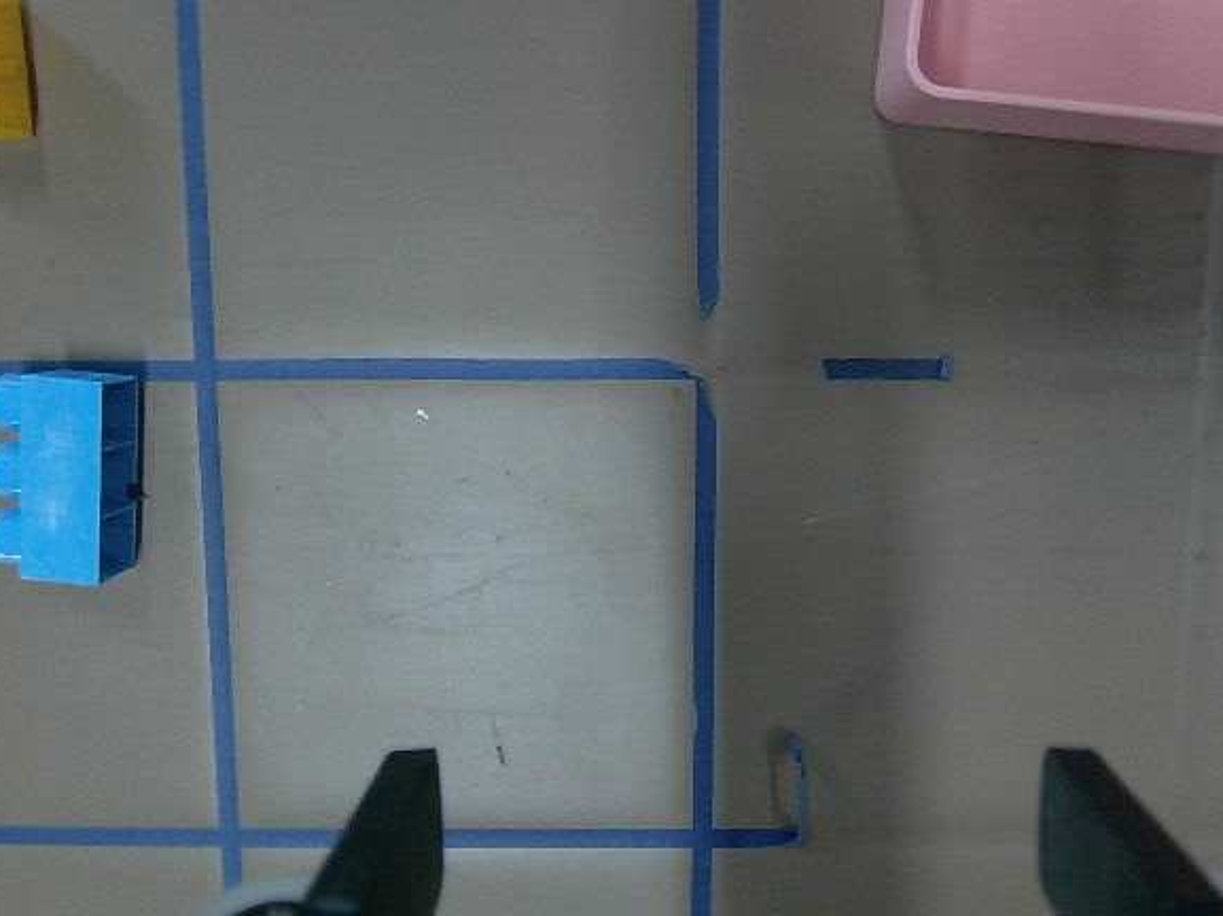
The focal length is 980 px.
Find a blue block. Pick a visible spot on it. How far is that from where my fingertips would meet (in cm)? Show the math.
Where the fingertips would meet: pixel (747, 763), depth ≈ 16.0 cm
Blue block: pixel (66, 478), depth ≈ 44.6 cm
Forward = object depth − fingertip depth = 44.6 − 16.0 = 28.6 cm
Right of the fingertips ≈ -28.7 cm
Down from the fingertips ≈ -2.7 cm
Straight-line distance = √(forward² + right² + down²) = √(28.6² + (-28.7)² + (-2.7)²) = 40.6 cm
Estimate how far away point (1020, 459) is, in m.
0.477
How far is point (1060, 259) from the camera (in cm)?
46.6
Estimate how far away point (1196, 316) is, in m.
0.469
